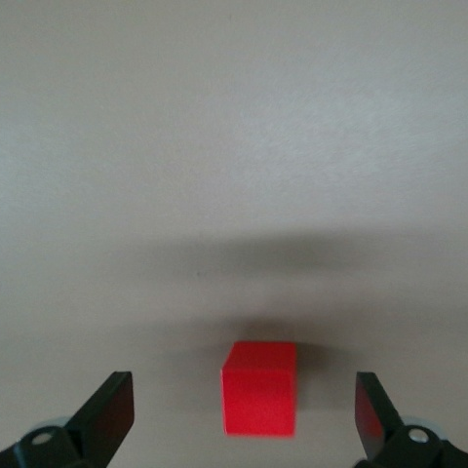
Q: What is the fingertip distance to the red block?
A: 92 millimetres
